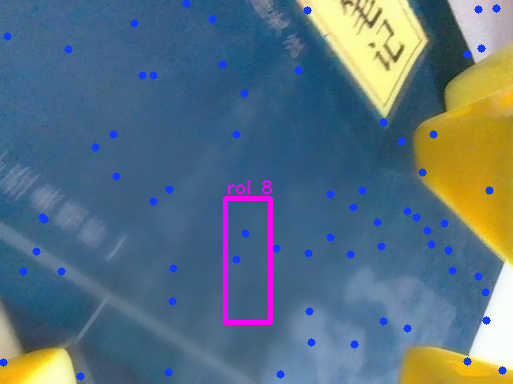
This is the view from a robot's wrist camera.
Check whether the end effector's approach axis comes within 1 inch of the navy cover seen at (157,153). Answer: No
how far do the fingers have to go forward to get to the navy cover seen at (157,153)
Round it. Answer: Roughly 1 inch
